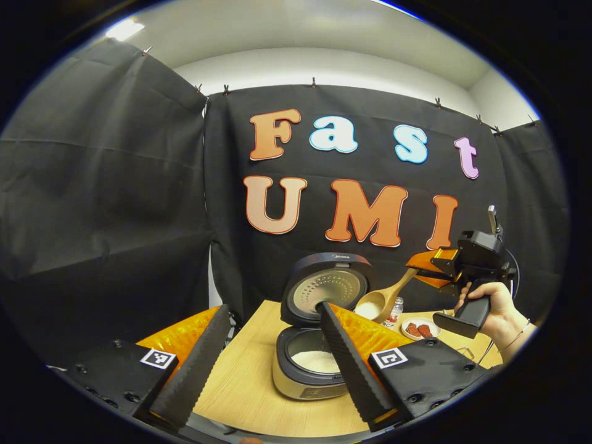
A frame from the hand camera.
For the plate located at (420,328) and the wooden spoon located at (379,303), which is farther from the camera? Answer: The more distant is the plate.
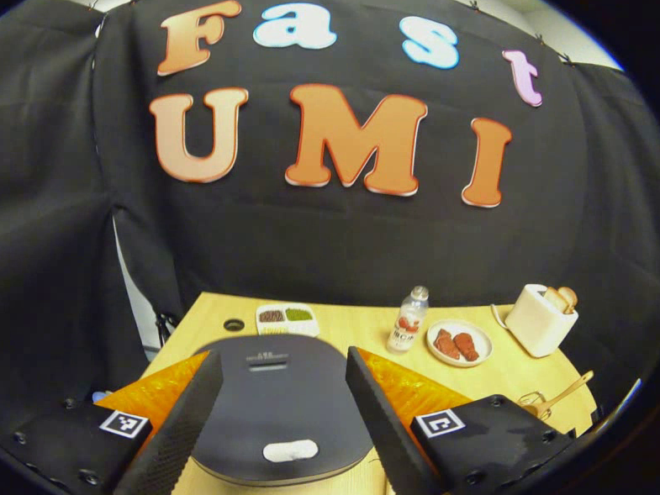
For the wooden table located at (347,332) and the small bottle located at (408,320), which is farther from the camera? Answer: The more distant is the wooden table.
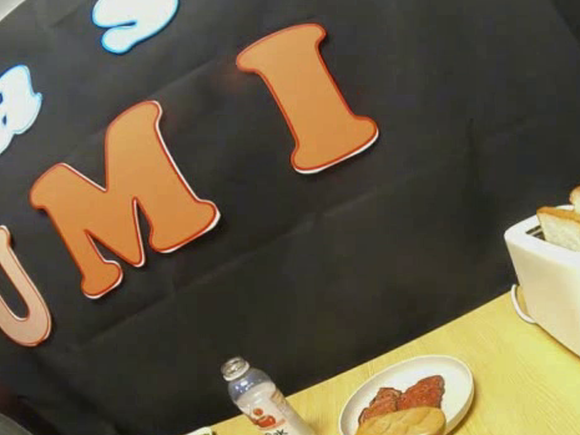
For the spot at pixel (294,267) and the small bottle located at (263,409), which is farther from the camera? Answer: The more distant is the spot at pixel (294,267).
